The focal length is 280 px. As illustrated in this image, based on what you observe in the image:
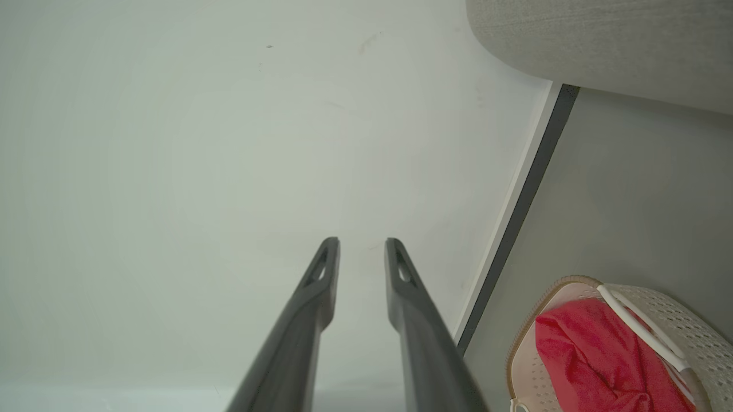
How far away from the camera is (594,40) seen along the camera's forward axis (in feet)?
0.63

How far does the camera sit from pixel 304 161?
563mm

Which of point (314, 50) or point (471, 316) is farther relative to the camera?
point (471, 316)

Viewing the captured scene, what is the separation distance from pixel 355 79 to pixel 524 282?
2.054 ft

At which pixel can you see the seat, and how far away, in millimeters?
(601, 39), 187 millimeters

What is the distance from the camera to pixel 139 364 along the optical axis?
0.84 m

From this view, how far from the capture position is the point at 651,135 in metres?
0.41

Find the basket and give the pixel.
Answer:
[676,309]

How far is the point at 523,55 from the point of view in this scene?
29.2 cm

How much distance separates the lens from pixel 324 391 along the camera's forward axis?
0.96m

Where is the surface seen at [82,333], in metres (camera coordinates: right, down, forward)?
(-0.812, 0.309, 0.756)

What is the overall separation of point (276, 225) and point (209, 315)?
357mm

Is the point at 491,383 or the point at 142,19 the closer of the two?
the point at 142,19

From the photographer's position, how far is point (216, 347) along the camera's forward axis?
2.725 feet

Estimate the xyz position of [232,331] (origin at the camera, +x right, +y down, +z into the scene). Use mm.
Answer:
(-382, 305, 799)

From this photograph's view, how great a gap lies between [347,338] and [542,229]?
0.62m

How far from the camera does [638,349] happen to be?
0.33 meters

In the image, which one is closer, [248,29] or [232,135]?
[248,29]

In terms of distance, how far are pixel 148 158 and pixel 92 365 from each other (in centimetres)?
78.5
